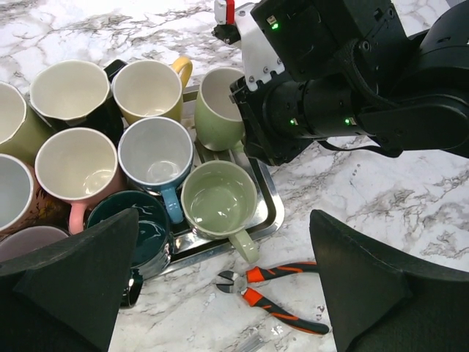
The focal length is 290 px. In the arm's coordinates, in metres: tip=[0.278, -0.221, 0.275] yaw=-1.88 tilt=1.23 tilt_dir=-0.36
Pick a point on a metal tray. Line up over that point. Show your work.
Metal tray: pixel (193, 249)
Where the gripper would land: (202, 257)
Gap right in the picture ≈ -0.013 m
Gap up in the picture ≈ 0.011 m
Picture right, in the arm's axes = (cos(yaw), sin(yaw)) = (cos(-1.88), sin(-1.88)) = (-0.304, -0.953)
Picture up, in the arm's axes = (-sin(yaw), cos(yaw)) = (0.953, -0.304)
Move = gap right · picture right + gap up · picture up = -0.013 · (-0.304, -0.953) + 0.011 · (0.953, -0.304) = (0.014, 0.009) m
New position = tip + move = (0.278, -0.221) + (0.014, 0.009) = (0.292, -0.212) m
Length of the move = √(0.014² + 0.009²) = 0.017 m
Lined up before the move (within 0.02 m)? 0.017 < 0.02, so yes
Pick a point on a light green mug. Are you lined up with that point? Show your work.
Light green mug: pixel (217, 116)
Where the gripper would land: (202, 257)
Gap right in the picture ≈ 0.007 m
Gap up in the picture ≈ 0.150 m
Picture right, in the arm's axes = (cos(yaw), sin(yaw)) = (cos(-1.88), sin(-1.88)) = (-0.304, -0.953)
Picture up, in the arm's axes = (-sin(yaw), cos(yaw)) = (0.953, -0.304)
Move = gap right · picture right + gap up · picture up = 0.007 · (-0.304, -0.953) + 0.150 · (0.953, -0.304) = (0.141, -0.052) m
New position = tip + move = (0.278, -0.221) + (0.141, -0.052) = (0.419, -0.273) m
Length of the move = √(0.141² + (-0.052)²) = 0.150 m
Lined up (within 0.02 m)? 0.150 ≥ 0.02, so no
